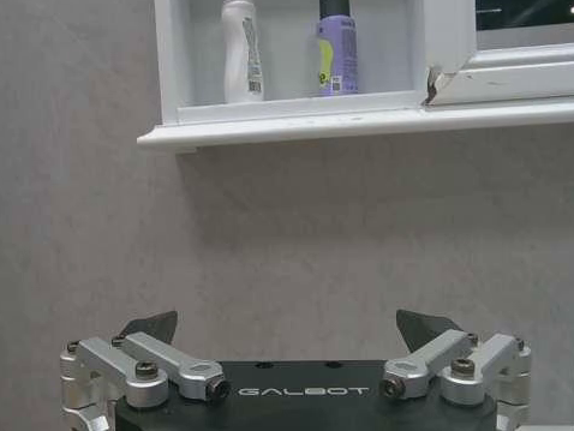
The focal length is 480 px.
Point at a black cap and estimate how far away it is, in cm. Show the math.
Position in the image: (335, 1)
Edge pixels: (320, 5), (349, 3)
Size in the image = √((349 - 320)² + (5 - 3)²) = 29 px
Actual size ≈ 2.4 cm
Depth = focal length × actual size / size in the image = 480 × 2.4 / 29 = 39.7 cm
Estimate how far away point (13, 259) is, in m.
0.500
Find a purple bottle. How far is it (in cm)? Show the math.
Position in the image: (338, 42)
Edge pixels: (319, 43), (356, 42)
Size in the image = √((356 - 319)² + (43 - 42)²) = 37 px
Actual size ≈ 3.1 cm
Depth = focal length × actual size / size in the image = 480 × 3.1 / 37 = 40.2 cm
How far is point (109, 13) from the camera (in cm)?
46.5
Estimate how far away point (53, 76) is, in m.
0.478
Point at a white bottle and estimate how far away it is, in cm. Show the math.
Position in the image: (244, 82)
Edge pixels: (224, 40), (257, 38)
Size in the image = √((257 - 224)² + (40 - 38)²) = 33 px
Actual size ≈ 2.8 cm
Depth = focal length × actual size / size in the image = 480 × 2.8 / 33 = 40.7 cm
